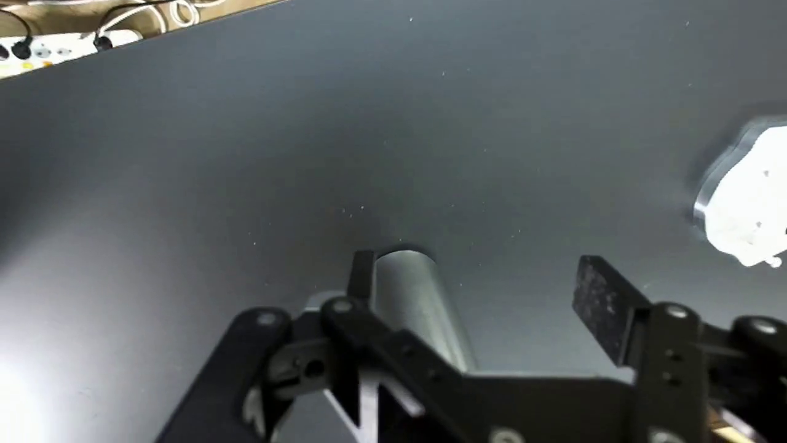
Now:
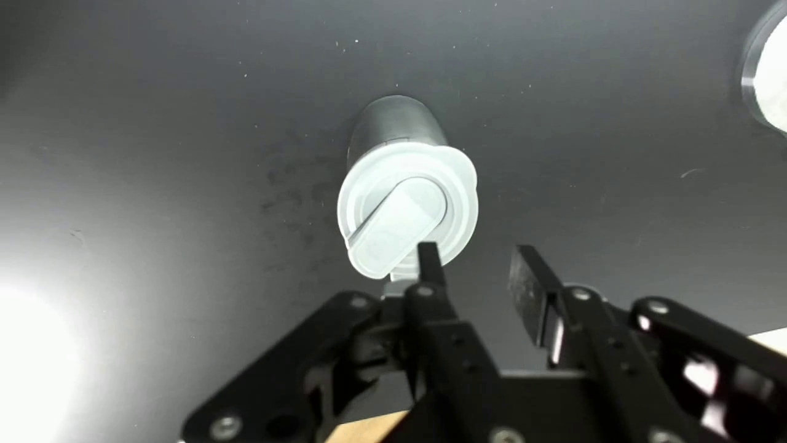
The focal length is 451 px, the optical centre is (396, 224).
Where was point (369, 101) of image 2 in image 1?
[376, 253]
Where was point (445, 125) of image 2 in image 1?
[445, 266]
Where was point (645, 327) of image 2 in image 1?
on the gripper
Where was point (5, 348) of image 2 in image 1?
out of view
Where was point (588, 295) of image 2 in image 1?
on the gripper
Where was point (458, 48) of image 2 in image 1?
[457, 204]
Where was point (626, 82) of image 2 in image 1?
[602, 217]
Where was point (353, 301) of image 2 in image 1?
on the gripper
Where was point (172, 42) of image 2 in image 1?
[180, 221]
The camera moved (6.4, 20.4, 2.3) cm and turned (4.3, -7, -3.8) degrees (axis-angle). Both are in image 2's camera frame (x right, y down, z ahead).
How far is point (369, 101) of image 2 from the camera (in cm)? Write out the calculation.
In image 1: (376, 253)
Lens distortion: small
Corrected for the turn = (376, 253) rotated by (-4.3, 7, 3.8) degrees = (428, 288)
Disparity in y = 288 - 101 = 187 px
Pixels from centre = 288 - 224 = 64 px
Depth = (focal length * move down - pixels from centre * move ahead) / disparity = (451 * 20.4 - 64 * 2.3) / 187 = (9200.4 - 147.2) / 187 = 9053.2 / 187 = 48.4 cm
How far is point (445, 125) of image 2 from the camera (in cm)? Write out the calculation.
In image 1: (445, 266)
Lens distortion: small
Corrected for the turn = (445, 266) rotated by (-4.3, 7, 3.8) degrees = (498, 307)
Disparity in y = 307 - 125 = 182 px
Pixels from centre = 307 - 224 = 83 px
Depth = (focal length * move down - pixels from centre * move ahead) / disparity = (451 * 20.4 - 83 * 2.3) / 182 = (9200.4 - 190.9) / 182 = 9009.5 / 182 = 49.5 cm
